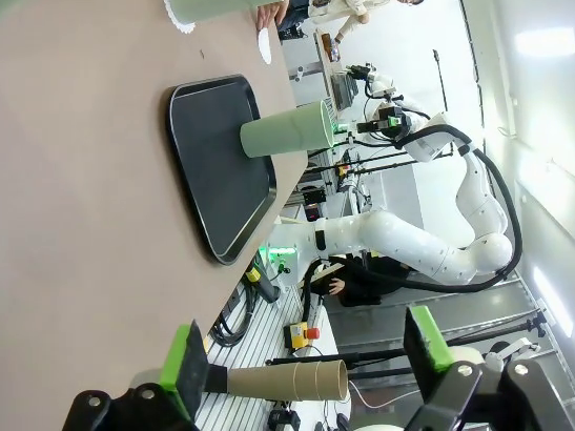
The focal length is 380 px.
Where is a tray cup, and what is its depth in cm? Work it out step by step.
Pixel: (288, 129)
Opposite edges: (283, 111), (292, 151)
Apparent size = √((292 − 283)² + (151 − 111)²) = 41 px
Actual size ≈ 7.2 cm
Depth = focal length × actual size / apparent size = 380 × 7.2 / 41 = 66.7 cm
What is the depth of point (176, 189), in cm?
45.7
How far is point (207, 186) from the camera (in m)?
0.530
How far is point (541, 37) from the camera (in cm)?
267.6
